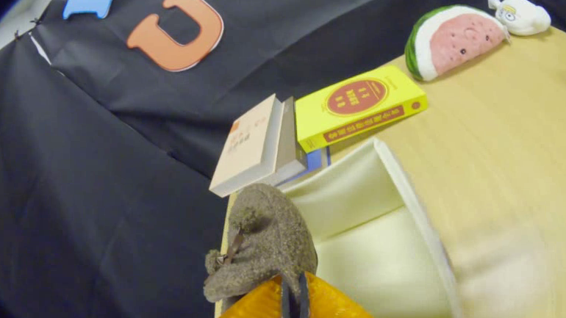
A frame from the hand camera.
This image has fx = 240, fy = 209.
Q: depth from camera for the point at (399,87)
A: 16.5 in
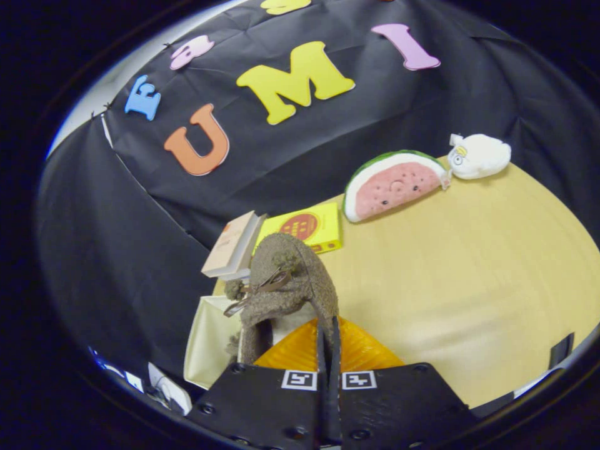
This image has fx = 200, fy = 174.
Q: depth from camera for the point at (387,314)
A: 11.8 in
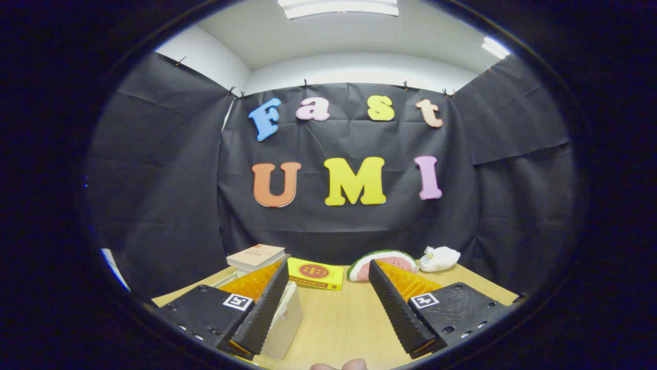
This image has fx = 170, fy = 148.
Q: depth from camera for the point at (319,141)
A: 38.7 in
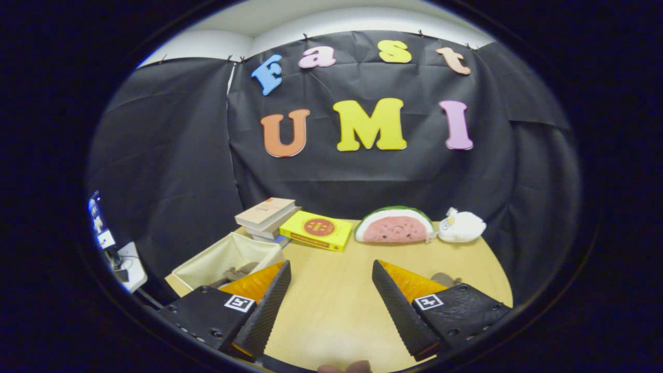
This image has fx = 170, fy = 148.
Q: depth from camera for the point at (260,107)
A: 34.5 in
